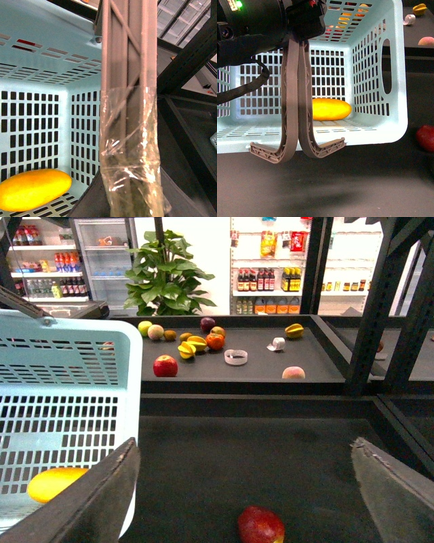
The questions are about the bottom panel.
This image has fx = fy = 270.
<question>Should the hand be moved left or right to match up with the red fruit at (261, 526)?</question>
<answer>right</answer>
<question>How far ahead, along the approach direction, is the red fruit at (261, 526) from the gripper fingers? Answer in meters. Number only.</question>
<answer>0.207</answer>
